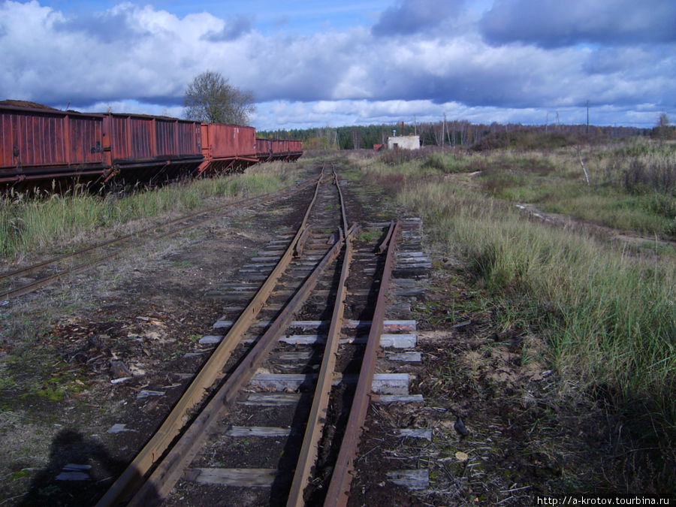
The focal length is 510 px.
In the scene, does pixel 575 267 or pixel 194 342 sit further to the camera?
pixel 575 267

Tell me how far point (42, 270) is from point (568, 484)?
305 inches

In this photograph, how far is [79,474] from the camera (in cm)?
318

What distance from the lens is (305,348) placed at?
501 centimetres

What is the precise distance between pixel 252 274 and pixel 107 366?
3.40 meters

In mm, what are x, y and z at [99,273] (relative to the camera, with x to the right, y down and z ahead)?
(-3634, 298, 7723)

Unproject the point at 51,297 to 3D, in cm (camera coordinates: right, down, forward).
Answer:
(-367, 56, 649)

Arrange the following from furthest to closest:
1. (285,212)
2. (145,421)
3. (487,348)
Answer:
(285,212), (487,348), (145,421)

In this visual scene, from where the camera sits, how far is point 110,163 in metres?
12.9

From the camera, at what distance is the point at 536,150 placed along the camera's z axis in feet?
150

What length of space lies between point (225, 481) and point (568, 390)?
2635 mm

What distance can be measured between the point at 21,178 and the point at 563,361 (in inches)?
387

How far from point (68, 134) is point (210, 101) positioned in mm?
43459

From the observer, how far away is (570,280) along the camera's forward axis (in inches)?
226

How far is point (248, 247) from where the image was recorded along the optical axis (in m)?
10.3

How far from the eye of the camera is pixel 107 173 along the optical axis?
12.6 metres

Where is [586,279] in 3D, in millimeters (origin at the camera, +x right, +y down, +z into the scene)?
(2811, 289, 5738)

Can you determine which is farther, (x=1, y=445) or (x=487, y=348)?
(x=487, y=348)

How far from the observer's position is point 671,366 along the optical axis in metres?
3.83

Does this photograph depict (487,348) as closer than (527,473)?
No

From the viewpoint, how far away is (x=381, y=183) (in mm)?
22734

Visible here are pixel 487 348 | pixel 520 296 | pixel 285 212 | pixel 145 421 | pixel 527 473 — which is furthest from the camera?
pixel 285 212

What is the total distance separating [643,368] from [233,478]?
3.19 meters
